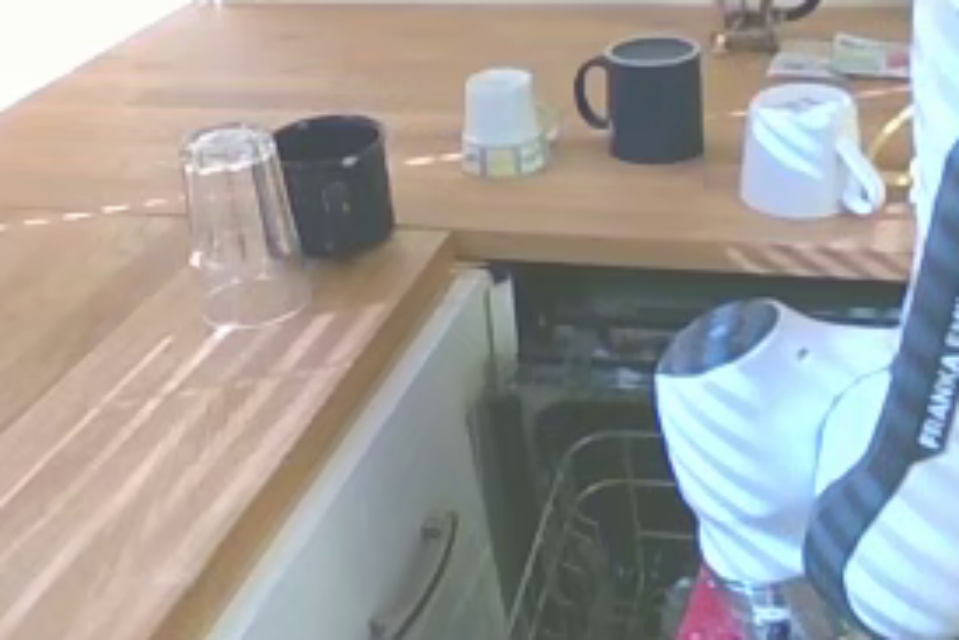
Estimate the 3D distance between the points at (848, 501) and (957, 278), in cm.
11.4
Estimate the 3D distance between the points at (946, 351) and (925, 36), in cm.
13.4
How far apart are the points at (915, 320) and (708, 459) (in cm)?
16.6
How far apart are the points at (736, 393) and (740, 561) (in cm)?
10.1
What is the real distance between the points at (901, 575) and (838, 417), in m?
0.097
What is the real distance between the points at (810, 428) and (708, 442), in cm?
5.3
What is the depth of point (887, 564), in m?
0.602
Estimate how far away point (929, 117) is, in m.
0.588
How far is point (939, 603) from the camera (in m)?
0.601
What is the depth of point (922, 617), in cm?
60.6
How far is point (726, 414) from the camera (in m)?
0.695
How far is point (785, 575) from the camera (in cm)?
72.7
